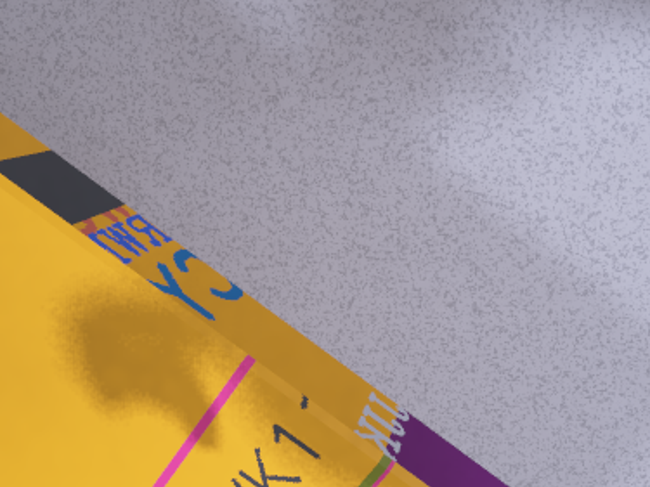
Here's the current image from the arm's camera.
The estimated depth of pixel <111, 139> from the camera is 47.5 inches.
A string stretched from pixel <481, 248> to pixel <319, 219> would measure 10.3 inches.
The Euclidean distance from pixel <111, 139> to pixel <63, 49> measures 6.0 inches.
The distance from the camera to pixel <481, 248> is 43.0 inches.
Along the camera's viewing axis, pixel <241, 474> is 7.4 inches out.
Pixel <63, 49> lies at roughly 46.8 inches from the camera.
